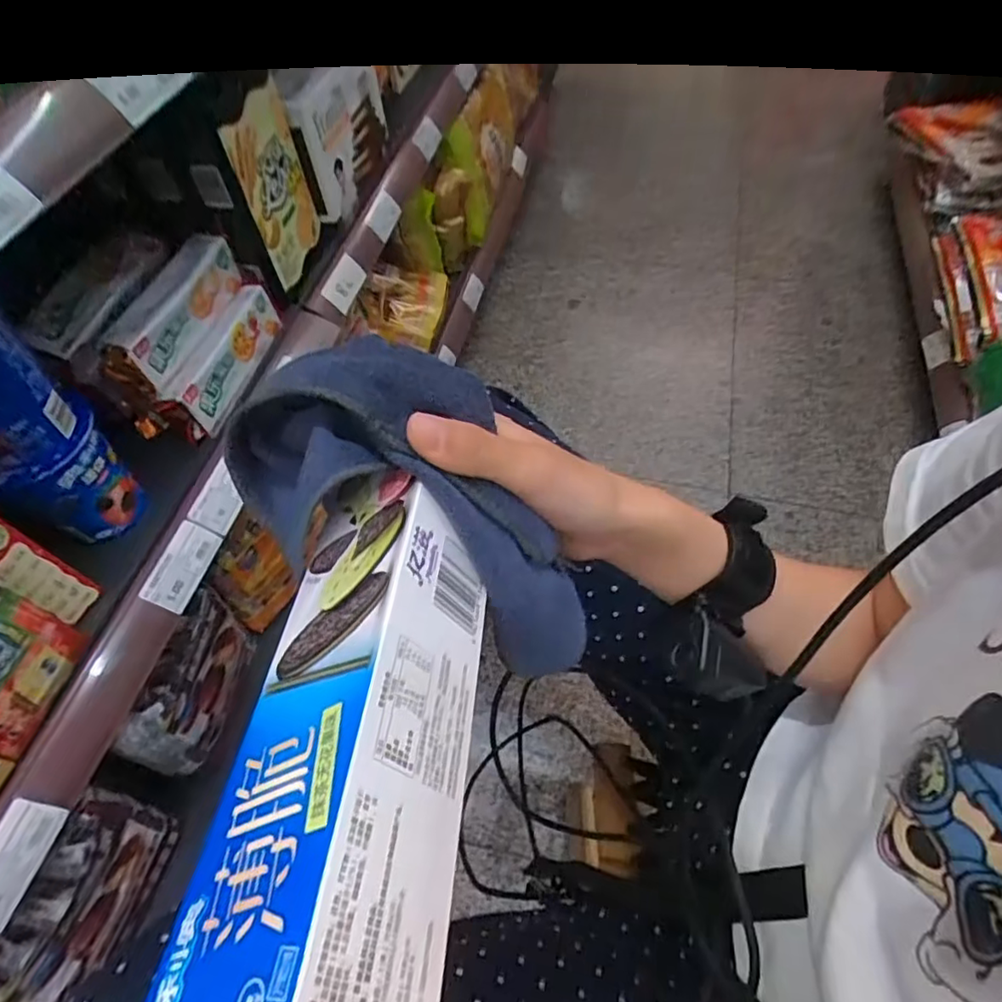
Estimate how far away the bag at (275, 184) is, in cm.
63.0
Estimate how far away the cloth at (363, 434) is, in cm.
25.8
